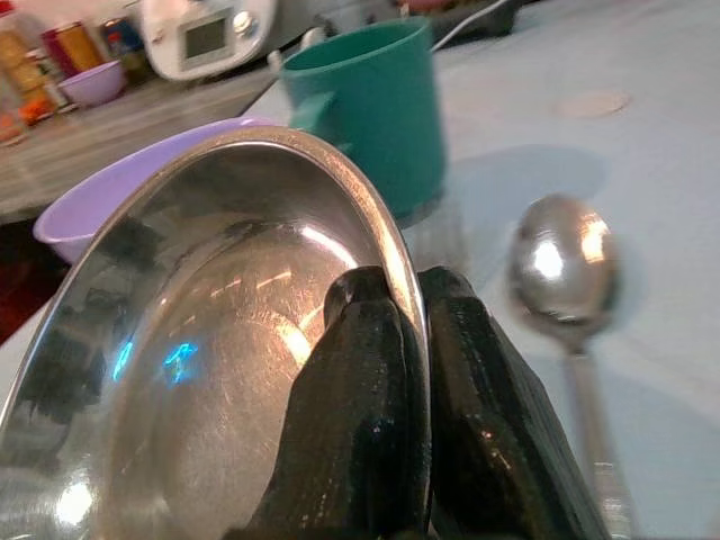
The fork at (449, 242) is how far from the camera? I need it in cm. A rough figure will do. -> Close to 22 centimetres.
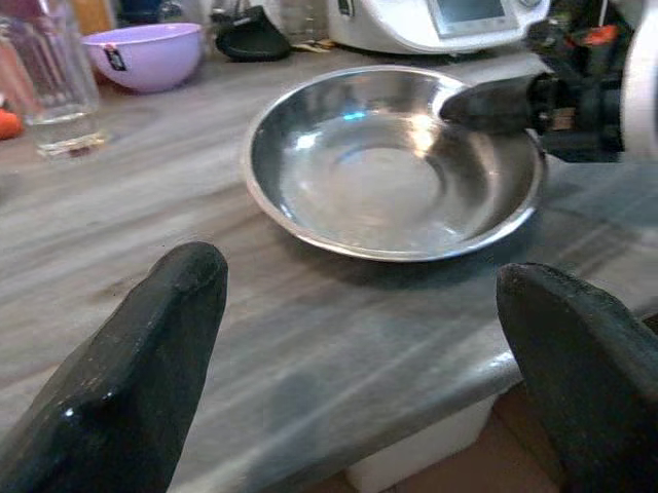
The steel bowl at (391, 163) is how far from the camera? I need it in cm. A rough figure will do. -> Close to 26 centimetres.
